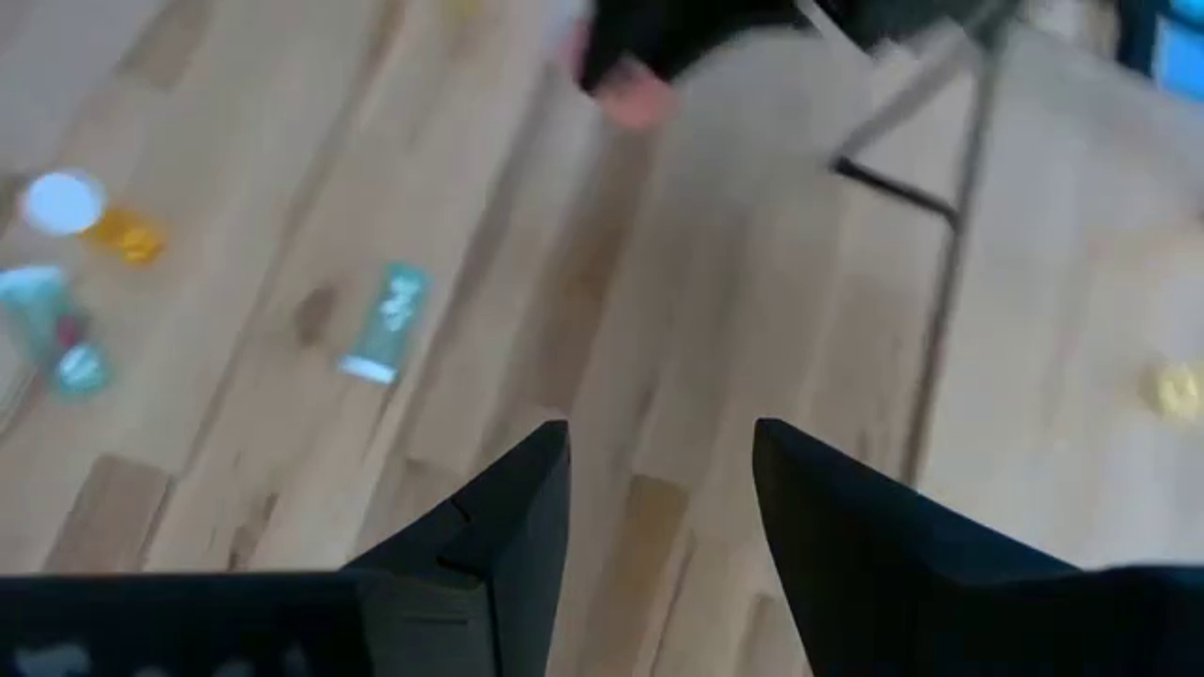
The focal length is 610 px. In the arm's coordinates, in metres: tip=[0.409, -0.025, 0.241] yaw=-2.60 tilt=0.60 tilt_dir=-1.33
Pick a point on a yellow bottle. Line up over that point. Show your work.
Yellow bottle: at (64, 205)
Where the gripper would land: (546, 460)
Offset right in the picture ≈ -0.218 m
Offset up in the picture ≈ 0.105 m
Picture right, in the arm's axes = (cos(yaw), sin(yaw)) = (cos(-2.60), sin(-2.60)) = (-0.857, -0.516)
Picture up, in the arm's axes = (-sin(yaw), cos(yaw)) = (0.516, -0.857)
Move = offset right × picture right + offset up × picture up = -0.218 × (-0.857, -0.516) + 0.105 × (0.516, -0.857) = (0.241, 0.023) m
New position = tip + move = (0.409, -0.025) + (0.241, 0.023) = (0.650, -0.002) m
Length of the move = √(0.241² + 0.023²) = 0.242 m
Already lined up (within 0.02 m)? 0.242 ≥ 0.02, so no
